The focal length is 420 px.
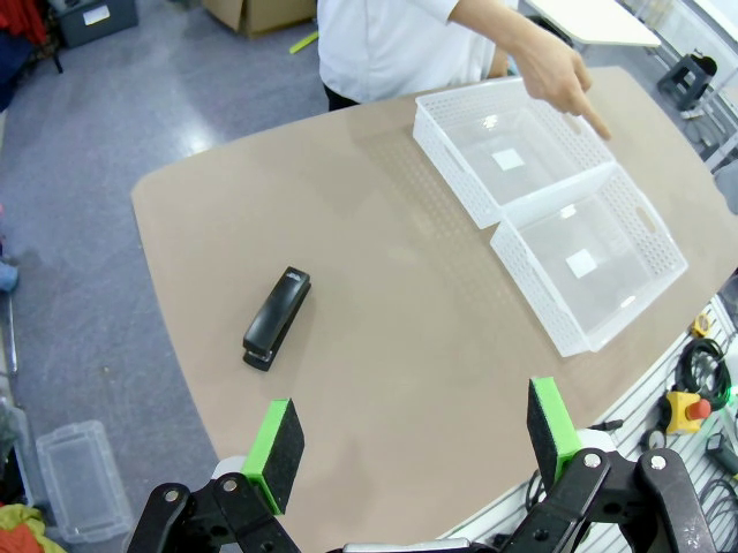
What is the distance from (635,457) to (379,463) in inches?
20.61

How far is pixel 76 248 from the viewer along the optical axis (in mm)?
1404

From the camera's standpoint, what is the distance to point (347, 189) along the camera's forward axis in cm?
57.6

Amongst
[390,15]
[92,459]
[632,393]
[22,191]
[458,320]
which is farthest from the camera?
[22,191]

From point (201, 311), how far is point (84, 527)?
121.6 centimetres

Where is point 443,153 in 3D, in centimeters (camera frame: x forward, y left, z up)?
(57.4, -10.3, 18.5)

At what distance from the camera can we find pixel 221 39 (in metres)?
2.009

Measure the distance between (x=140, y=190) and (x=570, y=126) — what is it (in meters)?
0.711

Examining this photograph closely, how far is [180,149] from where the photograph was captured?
1.664 meters

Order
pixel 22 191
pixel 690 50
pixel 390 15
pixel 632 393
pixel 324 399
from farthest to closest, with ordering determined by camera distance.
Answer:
pixel 690 50 → pixel 22 191 → pixel 632 393 → pixel 390 15 → pixel 324 399

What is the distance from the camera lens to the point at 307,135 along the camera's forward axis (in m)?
0.606

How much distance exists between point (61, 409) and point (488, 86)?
1.602m

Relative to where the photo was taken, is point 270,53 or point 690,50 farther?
point 690,50

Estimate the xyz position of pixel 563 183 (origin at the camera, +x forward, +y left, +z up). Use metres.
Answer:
(0.554, -0.279, 0.145)

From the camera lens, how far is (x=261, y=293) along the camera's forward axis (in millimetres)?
497

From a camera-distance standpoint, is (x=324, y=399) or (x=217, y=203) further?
(x=217, y=203)

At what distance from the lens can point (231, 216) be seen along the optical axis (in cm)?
53.2

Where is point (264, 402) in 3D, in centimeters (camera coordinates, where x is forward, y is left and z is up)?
(44.6, 11.9, -13.4)

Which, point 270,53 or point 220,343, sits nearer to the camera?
point 220,343

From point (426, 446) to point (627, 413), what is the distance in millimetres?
459

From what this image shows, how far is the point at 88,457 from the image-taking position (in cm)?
110.1

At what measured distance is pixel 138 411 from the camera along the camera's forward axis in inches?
47.87

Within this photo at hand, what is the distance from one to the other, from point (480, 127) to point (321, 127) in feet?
0.891
